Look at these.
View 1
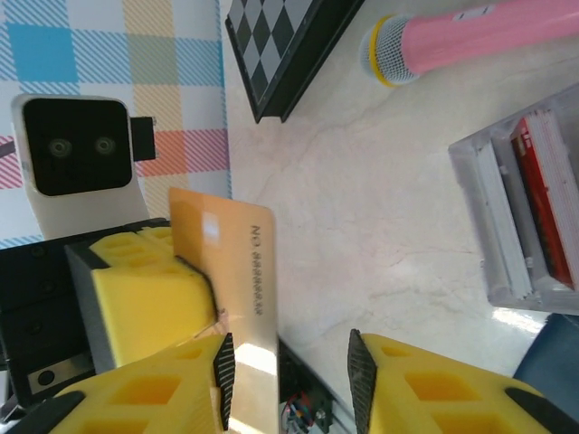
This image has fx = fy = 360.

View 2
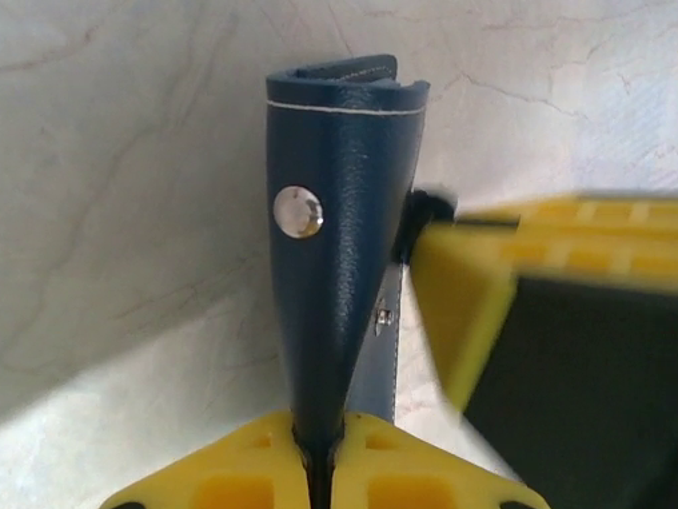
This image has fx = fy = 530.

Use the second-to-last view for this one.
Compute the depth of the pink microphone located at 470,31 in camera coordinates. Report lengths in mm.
215 millimeters

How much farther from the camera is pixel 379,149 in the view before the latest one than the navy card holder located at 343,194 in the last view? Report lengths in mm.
277 millimeters

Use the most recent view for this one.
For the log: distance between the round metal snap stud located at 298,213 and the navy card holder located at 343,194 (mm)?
6 millimeters

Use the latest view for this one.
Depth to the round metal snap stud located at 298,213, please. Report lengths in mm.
68 millimeters

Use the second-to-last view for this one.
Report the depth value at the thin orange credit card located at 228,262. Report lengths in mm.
102 millimeters

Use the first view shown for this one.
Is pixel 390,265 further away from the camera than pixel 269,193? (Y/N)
N

